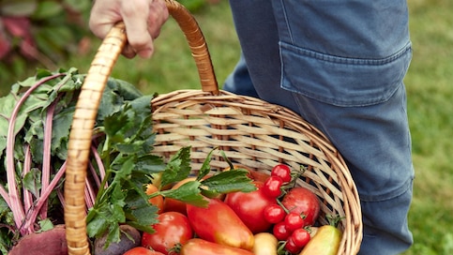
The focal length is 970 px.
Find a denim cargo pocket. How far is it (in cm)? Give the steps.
Position in the image: (342, 76)
Endpoints: (281, 72), (402, 79)
Apparent span = √((402 − 281)² + (79 − 72)²) = 121 px
Actual span ≈ 15.0 cm
Distance = focal length × actual span ÷ apparent span = 970 × 15.0 ÷ 121 = 120.2 cm
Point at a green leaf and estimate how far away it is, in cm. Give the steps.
Position in the image: (229, 182)
Endpoints: (202, 184), (251, 181)
Apparent span = √((251 − 202)² + (184 − 181)²) = 49 px
Actual span ≈ 6.6 cm
Distance = focal length × actual span ÷ apparent span = 970 × 6.6 ÷ 49 = 130.7 cm
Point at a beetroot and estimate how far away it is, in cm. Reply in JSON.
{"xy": [113, 249], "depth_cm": 121.9}
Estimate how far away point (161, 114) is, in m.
1.381
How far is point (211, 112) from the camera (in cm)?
136.9
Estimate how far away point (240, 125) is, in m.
1.373
